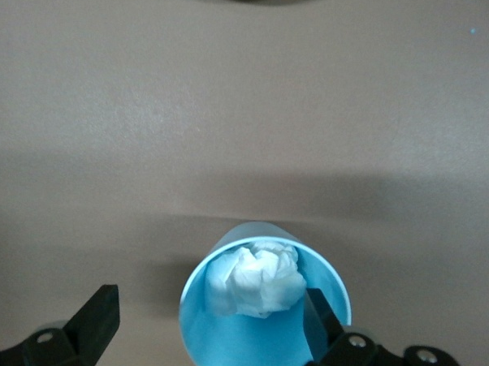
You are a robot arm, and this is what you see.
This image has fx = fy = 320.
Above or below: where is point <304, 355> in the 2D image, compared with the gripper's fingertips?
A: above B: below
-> B
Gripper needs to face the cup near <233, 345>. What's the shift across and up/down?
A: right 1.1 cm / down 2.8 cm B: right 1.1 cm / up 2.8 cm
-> A
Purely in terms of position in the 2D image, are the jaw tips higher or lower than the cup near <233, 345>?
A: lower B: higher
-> B
